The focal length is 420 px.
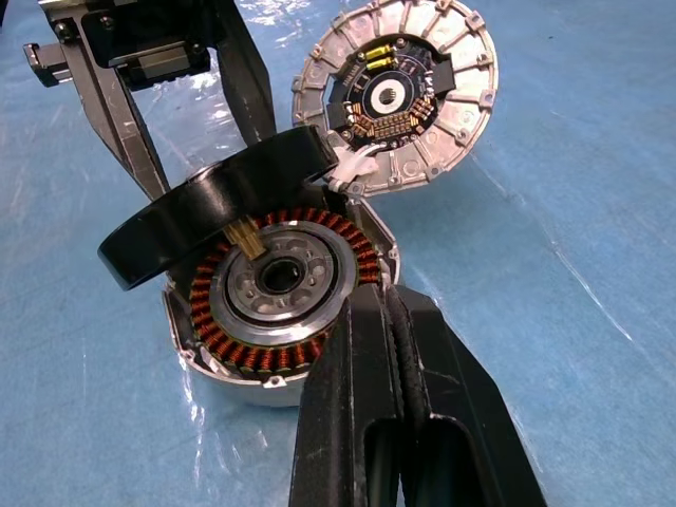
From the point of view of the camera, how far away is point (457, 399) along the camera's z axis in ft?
0.207

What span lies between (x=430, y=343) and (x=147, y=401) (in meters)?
0.158

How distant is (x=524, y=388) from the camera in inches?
6.39

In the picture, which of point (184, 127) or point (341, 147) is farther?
point (184, 127)

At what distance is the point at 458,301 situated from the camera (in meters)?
0.189

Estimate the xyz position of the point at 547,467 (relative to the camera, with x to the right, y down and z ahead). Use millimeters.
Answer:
(75, 72, 145)

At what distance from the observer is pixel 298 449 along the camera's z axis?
0.202 feet

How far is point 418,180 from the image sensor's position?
167 mm

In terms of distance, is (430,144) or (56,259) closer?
(430,144)

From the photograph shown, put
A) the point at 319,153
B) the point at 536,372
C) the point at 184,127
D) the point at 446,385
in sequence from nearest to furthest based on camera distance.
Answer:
the point at 446,385
the point at 319,153
the point at 536,372
the point at 184,127

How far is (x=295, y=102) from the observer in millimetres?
192

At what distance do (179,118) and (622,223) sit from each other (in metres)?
0.302

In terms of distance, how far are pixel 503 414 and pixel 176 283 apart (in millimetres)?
138

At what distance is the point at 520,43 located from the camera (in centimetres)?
31.1

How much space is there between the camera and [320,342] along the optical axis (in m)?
0.142

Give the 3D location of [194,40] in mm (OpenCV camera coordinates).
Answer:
(-53, -84, 160)

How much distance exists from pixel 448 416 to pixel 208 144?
281 mm
